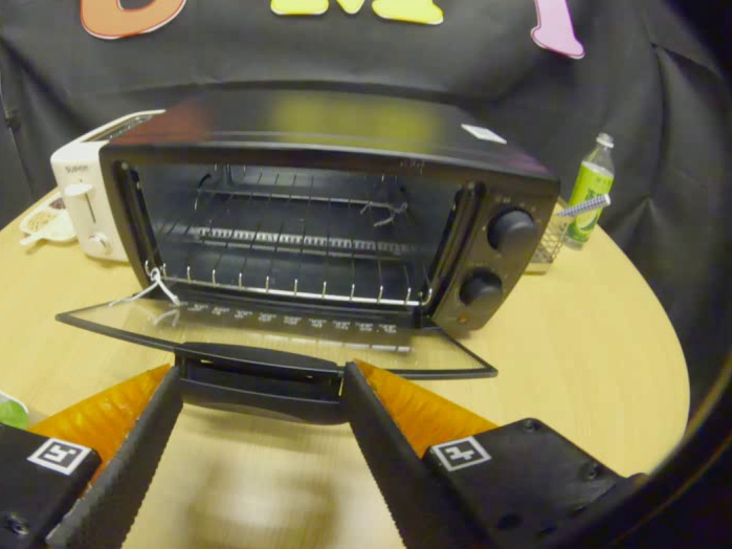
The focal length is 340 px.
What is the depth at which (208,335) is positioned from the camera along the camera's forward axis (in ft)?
0.942

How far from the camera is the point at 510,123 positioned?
25.71 inches

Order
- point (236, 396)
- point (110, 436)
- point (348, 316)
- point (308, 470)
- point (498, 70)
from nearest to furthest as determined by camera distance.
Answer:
1. point (110, 436)
2. point (236, 396)
3. point (308, 470)
4. point (348, 316)
5. point (498, 70)

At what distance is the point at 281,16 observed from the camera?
1.470ft

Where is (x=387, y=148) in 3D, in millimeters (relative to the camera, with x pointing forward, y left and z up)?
(208, -18, 93)

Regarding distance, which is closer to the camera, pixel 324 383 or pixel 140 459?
pixel 140 459

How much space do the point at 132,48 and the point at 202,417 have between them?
761 millimetres

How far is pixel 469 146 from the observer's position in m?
0.233

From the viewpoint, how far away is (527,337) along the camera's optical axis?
13.97 inches

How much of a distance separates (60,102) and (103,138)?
1.575ft

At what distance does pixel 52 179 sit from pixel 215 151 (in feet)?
2.471

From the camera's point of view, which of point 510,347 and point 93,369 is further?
point 510,347

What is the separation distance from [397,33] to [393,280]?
22.39 inches

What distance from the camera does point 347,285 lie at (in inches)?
13.50

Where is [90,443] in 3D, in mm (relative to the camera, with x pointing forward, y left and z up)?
(63, 74, -64)

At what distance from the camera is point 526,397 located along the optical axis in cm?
29.6

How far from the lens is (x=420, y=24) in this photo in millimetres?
496

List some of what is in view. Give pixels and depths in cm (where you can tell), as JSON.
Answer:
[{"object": "green bottle", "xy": [591, 188]}, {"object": "wooden table", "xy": [591, 360]}, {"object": "black toaster oven", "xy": [318, 203]}, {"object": "white pop-up toaster", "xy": [86, 198], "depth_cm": 26.1}, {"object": "small plate", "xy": [46, 224], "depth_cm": 32.6}]
